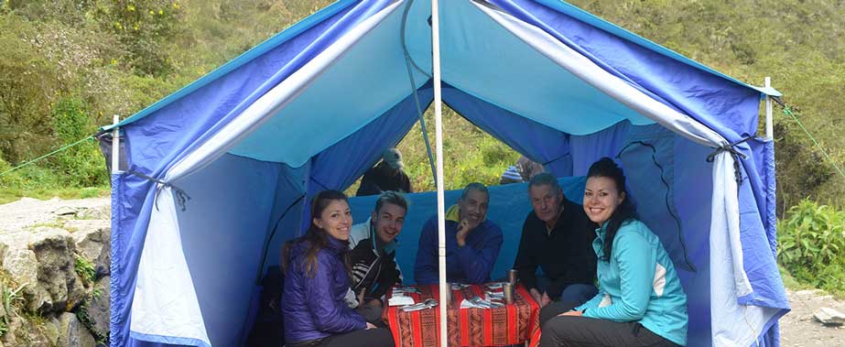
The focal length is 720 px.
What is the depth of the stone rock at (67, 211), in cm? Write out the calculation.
Edge pixels: (52, 212), (78, 209)
Real size: about 17.1 cm
Apparent size = sqrt((78 - 52)^2 + (212 - 209)^2) = 26 px
Depth = focal length * real size / apparent size = 720 * 17.1 / 26 = 473.5 cm
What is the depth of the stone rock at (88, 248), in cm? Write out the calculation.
Edge pixels: (85, 220), (105, 276)
Real size: about 34.4 cm
Apparent size = sqrt((105 - 85)^2 + (276 - 220)^2) = 59 px
Depth = focal length * real size / apparent size = 720 * 34.4 / 59 = 419.8 cm
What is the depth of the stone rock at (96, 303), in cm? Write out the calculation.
Edge pixels: (103, 276), (102, 336)
Real size: about 33.0 cm
Apparent size = sqrt((103 - 102)^2 + (336 - 276)^2) = 60 px
Depth = focal length * real size / apparent size = 720 * 33.0 / 60 = 396.0 cm
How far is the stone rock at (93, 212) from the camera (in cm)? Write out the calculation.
Edge pixels: (76, 214), (110, 214)
Real size: about 22.6 cm
Apparent size = 110 - 76 = 34 px
Depth = focal length * real size / apparent size = 720 * 22.6 / 34 = 478.6 cm
